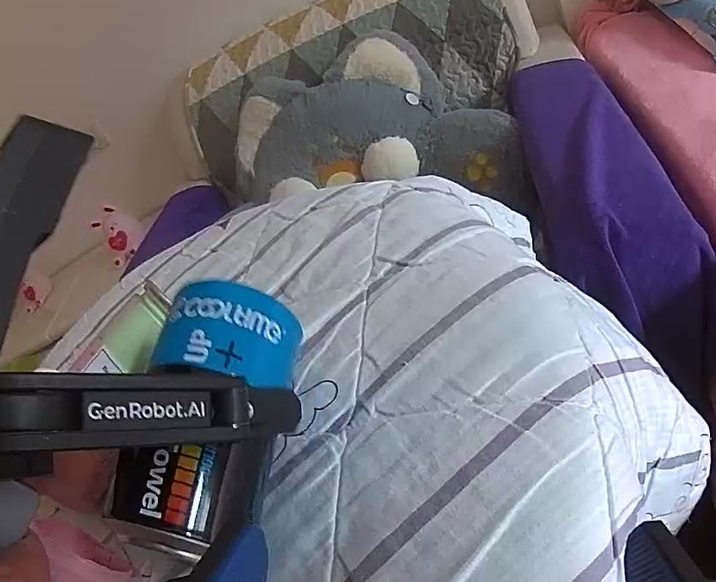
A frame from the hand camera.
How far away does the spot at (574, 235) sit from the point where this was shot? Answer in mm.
495

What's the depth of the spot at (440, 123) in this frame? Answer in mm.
836

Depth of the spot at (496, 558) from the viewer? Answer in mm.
160

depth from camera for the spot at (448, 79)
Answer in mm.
896

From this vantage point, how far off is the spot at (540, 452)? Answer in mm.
185

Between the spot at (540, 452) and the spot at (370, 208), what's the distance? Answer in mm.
226

